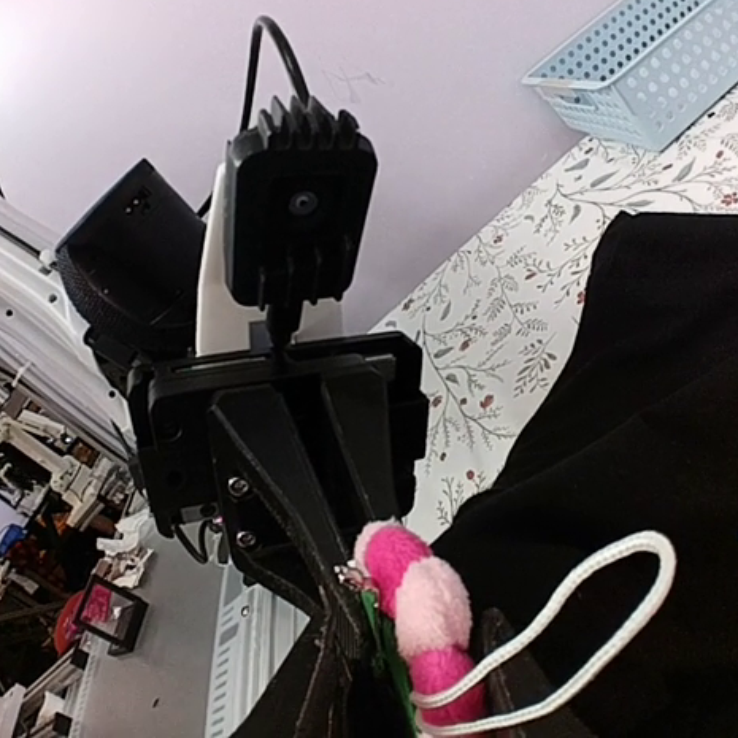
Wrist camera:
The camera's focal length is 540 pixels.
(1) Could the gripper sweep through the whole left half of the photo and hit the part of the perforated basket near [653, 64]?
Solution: no
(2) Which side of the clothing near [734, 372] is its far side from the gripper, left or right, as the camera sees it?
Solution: right
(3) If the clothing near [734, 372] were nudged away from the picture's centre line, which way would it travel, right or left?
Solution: right
